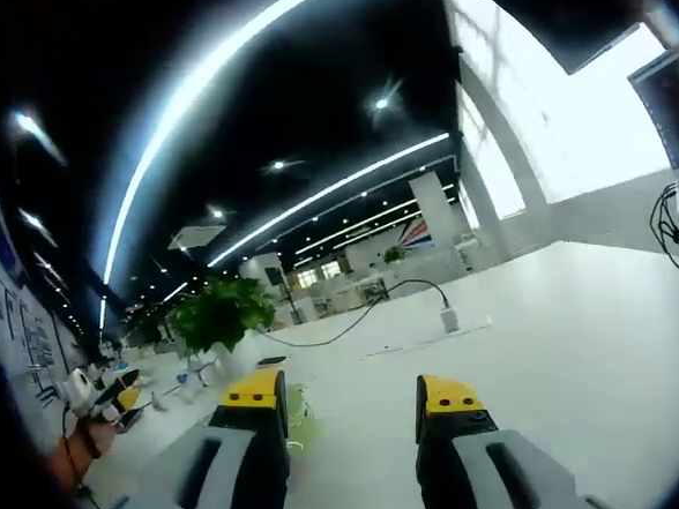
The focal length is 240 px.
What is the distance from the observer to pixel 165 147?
2.072m

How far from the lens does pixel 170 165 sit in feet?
7.820

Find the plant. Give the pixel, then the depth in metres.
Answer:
(221, 312), 0.640 metres

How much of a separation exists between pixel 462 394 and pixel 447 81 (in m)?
3.501

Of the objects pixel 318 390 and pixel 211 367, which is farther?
pixel 211 367

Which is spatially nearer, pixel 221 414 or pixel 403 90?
pixel 221 414

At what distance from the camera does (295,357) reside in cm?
73.1

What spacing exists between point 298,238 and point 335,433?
19.297 ft

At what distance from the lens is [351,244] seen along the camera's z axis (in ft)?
18.352

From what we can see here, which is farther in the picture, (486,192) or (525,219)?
(486,192)

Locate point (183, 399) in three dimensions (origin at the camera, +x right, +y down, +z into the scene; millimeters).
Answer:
(-492, 433, 536)

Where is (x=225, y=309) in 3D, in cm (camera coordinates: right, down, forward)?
(-33.3, 15.7, 64.5)

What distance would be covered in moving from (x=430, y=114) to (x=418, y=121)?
21.9cm

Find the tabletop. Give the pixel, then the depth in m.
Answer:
(534, 357), 0.224 m

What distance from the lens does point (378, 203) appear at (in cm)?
552.1

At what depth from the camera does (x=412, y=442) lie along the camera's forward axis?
19.1 centimetres

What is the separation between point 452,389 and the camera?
0.266 feet

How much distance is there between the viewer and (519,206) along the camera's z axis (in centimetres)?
223.2

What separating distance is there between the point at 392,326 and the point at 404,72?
2.825 meters

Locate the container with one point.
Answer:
[298,419]
